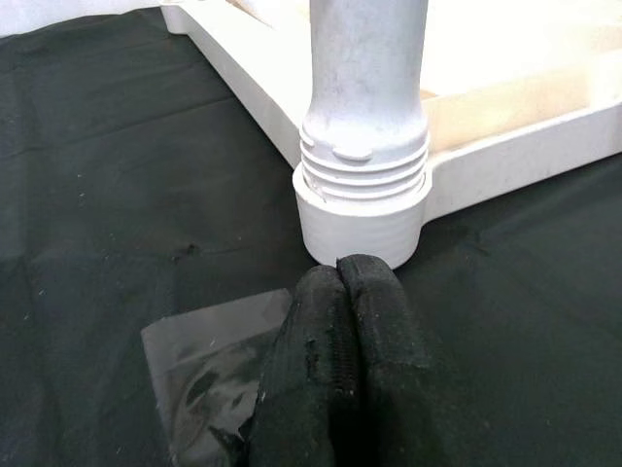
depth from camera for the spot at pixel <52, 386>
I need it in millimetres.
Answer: approx. 144 millimetres
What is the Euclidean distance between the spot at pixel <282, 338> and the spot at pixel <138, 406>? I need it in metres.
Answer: approx. 0.10 metres
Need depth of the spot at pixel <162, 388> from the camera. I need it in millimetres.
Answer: approx. 139 millimetres
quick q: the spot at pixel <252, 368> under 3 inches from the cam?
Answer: no
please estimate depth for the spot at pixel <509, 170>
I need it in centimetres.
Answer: approx. 19 centimetres
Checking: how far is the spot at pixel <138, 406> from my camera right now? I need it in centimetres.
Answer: approx. 14 centimetres
